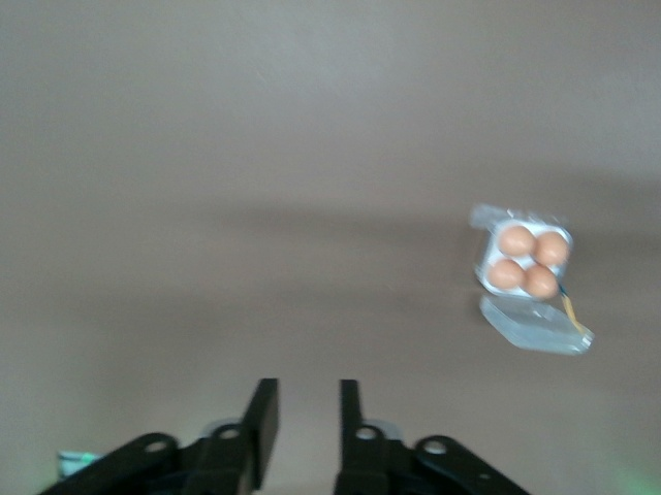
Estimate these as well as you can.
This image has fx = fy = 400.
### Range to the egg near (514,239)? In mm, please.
494mm

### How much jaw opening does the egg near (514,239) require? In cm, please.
4.4cm

